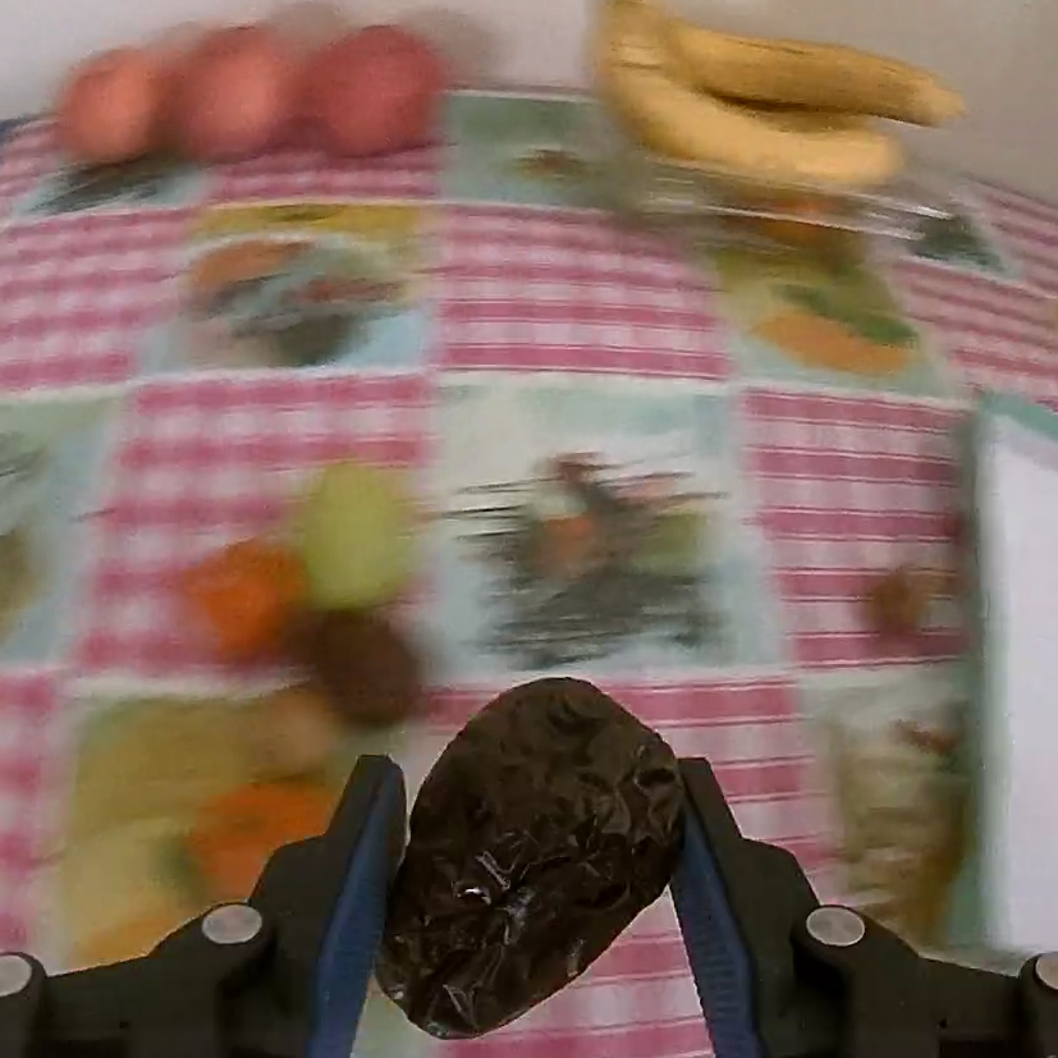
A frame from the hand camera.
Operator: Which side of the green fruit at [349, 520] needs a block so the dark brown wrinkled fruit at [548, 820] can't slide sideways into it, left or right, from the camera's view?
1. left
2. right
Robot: 2
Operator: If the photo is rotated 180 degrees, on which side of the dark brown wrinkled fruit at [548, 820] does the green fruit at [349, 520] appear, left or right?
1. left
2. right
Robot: 2
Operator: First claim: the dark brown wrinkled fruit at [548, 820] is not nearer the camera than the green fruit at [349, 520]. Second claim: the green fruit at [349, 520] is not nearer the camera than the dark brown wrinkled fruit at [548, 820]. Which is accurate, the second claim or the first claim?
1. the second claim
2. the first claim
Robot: 1
